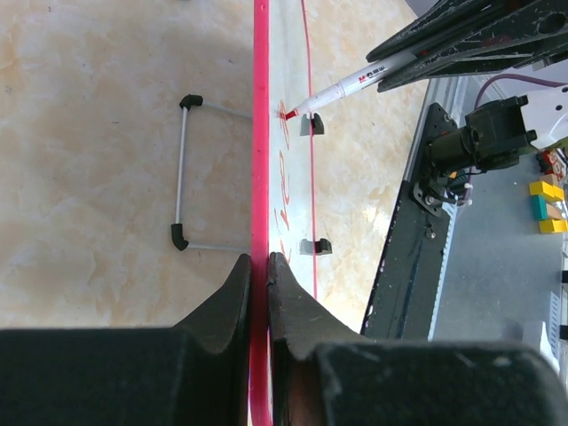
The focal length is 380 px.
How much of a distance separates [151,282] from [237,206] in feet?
0.389

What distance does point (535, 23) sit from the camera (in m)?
0.173

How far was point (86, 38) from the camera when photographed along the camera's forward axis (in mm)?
337

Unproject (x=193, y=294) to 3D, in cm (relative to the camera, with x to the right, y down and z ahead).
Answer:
(-8.6, 7.6, 35.5)

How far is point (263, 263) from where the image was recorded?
0.131 meters

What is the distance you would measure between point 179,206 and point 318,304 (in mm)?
289

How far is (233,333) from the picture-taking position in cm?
7.5

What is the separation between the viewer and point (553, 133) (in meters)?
0.484

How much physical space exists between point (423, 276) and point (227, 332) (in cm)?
53.9

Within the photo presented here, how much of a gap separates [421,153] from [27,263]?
54.7 cm

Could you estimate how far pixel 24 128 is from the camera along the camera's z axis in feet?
0.967

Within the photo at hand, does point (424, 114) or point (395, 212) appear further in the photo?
point (424, 114)

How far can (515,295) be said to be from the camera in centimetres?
72.2

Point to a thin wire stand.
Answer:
[180, 168]

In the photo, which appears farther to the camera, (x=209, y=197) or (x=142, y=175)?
(x=209, y=197)

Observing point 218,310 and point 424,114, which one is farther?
point 424,114

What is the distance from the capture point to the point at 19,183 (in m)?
0.286

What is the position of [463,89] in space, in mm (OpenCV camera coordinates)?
(343, -237, 751)
